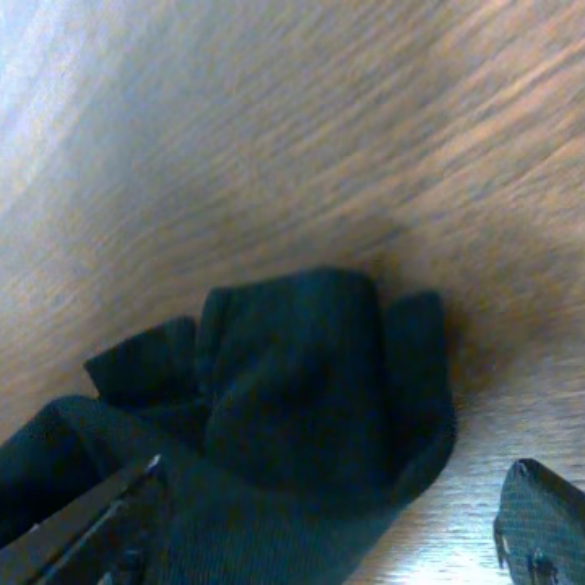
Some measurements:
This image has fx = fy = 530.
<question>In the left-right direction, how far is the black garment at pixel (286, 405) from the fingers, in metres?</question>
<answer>Left 0.012 m</answer>
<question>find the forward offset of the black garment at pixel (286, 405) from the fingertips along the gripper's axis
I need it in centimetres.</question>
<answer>3.8 cm</answer>
